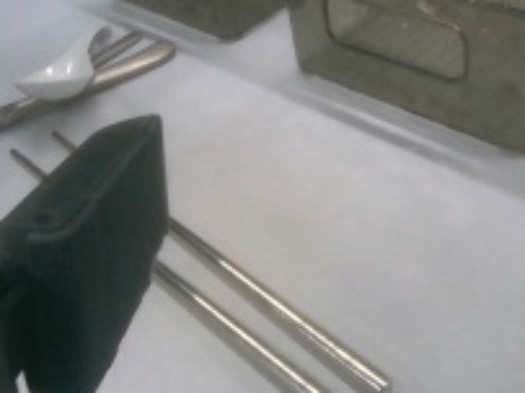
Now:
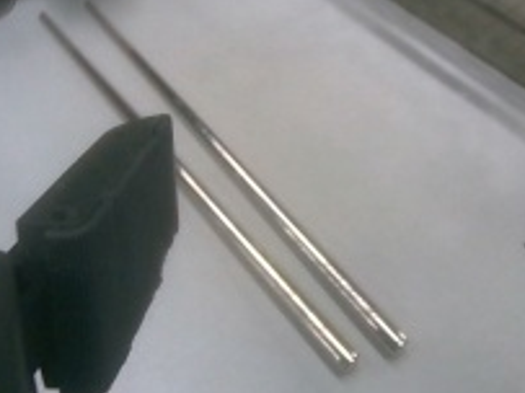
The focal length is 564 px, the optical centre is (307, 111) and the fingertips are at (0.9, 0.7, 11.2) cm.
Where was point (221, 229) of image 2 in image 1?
[199, 311]
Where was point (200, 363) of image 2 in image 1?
out of view
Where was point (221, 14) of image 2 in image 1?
[179, 120]
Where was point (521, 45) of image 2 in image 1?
[453, 96]
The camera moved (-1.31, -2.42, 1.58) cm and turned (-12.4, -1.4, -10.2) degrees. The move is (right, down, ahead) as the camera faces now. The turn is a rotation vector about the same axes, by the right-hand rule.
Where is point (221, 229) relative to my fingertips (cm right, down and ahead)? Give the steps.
Match in image 1: (199, 311)
Lens distortion: small
With the camera's turn undone = (199, 311) rotated by (12.4, 1.4, 10.2) degrees = (196, 162)
Shift in y = 162 - 229 = -67 px
Pixels from centre = 162 - 111 = 51 px
Depth = (focal length * move down - pixels from centre * move ahead) / shift = (564 * (-2.42) - 51 * 1.58) / (-67) = (-1364.88 - 80.58) / (-67) = -1445.46 / (-67) = 21.6 cm
Right of the camera = (x - centre x) * depth / focal length = (221 - 307) * 21.6 / 564 = -3.3 cm
Down from the camera = (y - centre y) * depth / focal length = (229 - 111) * 21.6 / 564 = 4.5 cm
From the fingertips = (right, down, depth) - fingertips = (-3.3, 4.5, 21.6) - (0.9, 0.7, 11.2) = (-4.2, 3.8, 10.4) cm
Between the fingers? no
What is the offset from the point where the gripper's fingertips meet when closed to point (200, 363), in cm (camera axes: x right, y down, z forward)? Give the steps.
Match in image 1: out of view, so can't triangulate
Depth: about 18.7 cm
Right of the camera = (x - centre x) * depth / focal length = (200 - 307) * 18.7 / 564 = -3.5 cm
Down from the camera = (y - centre y) * depth / focal length = (363 - 111) * 18.7 / 564 = 8.4 cm
From the fingertips = (right, down, depth) - fingertips = (-3.5, 8.4, 18.7) - (0.9, 0.7, 11.2) = (-4.4, 7.7, 7.5) cm
Between the fingers? no
